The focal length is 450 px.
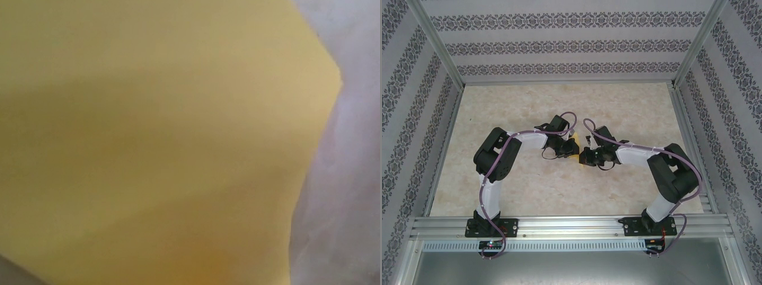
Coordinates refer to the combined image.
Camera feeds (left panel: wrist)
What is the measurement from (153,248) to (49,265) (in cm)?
1.8

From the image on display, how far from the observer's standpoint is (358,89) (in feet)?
0.32

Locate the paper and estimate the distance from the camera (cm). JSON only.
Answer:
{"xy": [112, 102], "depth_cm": 6.4}

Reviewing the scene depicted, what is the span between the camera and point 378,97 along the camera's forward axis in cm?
10.3

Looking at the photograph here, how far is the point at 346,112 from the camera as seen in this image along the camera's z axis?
0.320 feet

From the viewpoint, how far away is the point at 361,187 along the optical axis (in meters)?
0.11

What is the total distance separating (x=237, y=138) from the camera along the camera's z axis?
80 millimetres

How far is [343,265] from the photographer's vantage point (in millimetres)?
118

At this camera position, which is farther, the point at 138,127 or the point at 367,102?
the point at 367,102

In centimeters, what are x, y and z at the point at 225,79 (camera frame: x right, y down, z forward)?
(0.6, -1.1, 7.5)

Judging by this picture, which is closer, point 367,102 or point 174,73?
point 174,73

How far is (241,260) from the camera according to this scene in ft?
0.30

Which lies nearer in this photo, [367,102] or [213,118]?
[213,118]

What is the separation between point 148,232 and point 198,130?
0.062 ft

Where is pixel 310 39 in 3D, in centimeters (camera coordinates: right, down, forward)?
(2.3, -2.0, 8.4)

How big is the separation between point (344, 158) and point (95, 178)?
0.06 meters

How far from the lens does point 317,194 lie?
101mm
